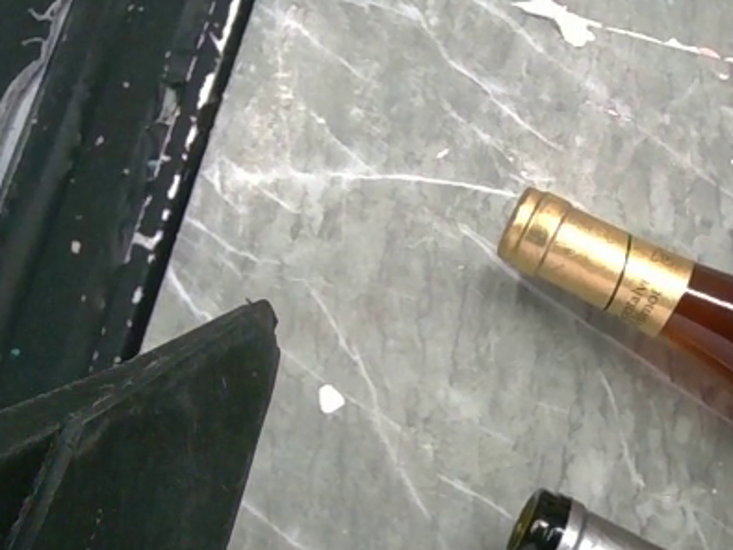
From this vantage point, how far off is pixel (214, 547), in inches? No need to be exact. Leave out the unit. 5
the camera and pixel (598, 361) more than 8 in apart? yes
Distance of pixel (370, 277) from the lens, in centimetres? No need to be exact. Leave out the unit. 32
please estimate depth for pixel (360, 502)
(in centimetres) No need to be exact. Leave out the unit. 31
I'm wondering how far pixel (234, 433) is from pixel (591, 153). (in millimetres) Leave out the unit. 216
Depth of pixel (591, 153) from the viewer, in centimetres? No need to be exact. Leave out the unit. 31
